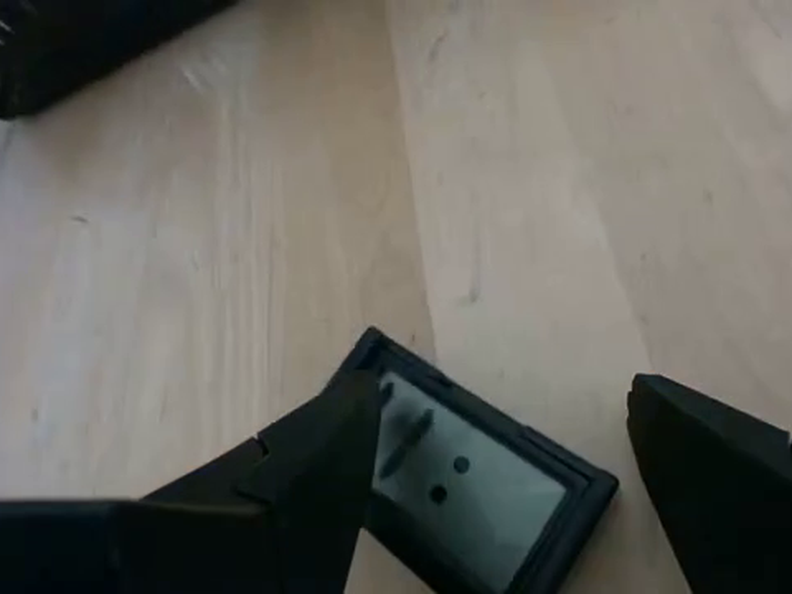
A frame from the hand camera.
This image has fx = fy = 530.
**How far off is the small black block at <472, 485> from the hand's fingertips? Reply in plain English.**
My estimate: 2.0 centimeters.

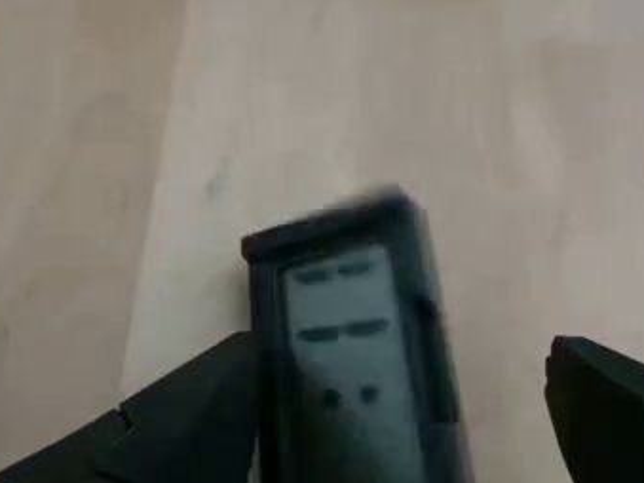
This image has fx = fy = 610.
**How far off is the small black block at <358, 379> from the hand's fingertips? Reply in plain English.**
My estimate: 0.9 centimeters.

